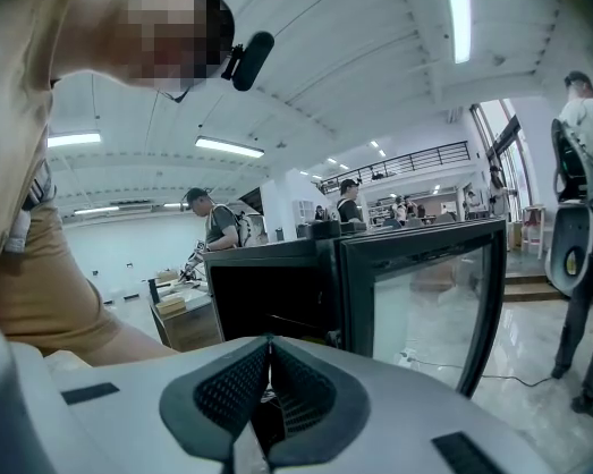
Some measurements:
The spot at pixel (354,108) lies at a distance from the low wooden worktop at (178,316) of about eleven feet.
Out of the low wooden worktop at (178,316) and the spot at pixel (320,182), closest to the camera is the low wooden worktop at (178,316).
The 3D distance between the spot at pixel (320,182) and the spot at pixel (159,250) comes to eighteen feet.
